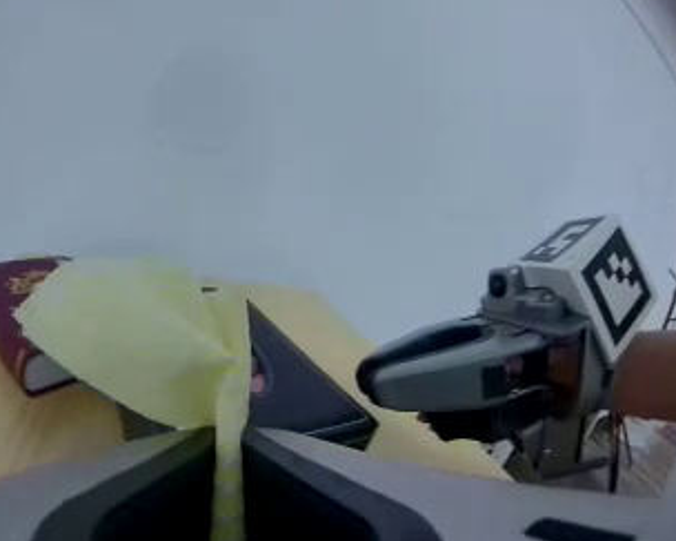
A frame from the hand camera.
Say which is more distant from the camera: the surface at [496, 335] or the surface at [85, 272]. surface at [496, 335]
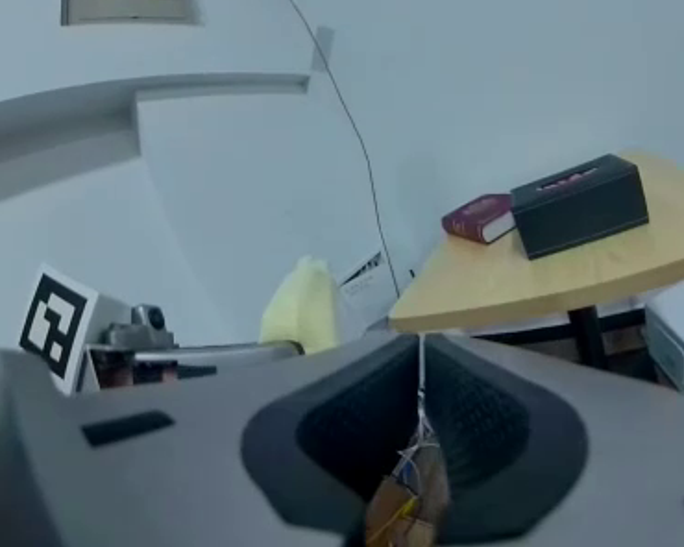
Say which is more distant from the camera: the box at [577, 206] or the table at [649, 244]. box
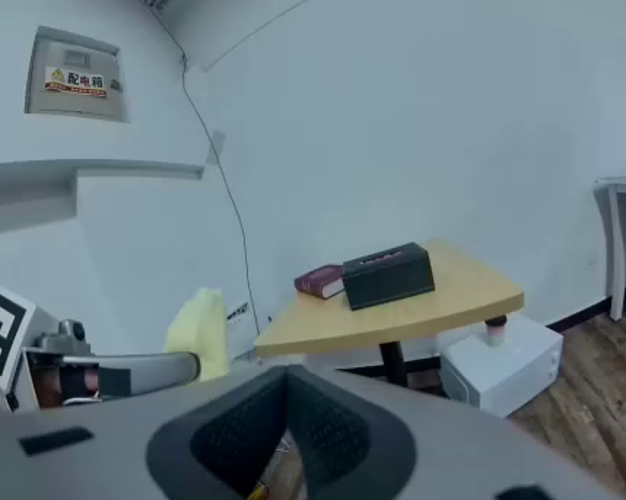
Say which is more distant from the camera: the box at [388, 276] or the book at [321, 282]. book
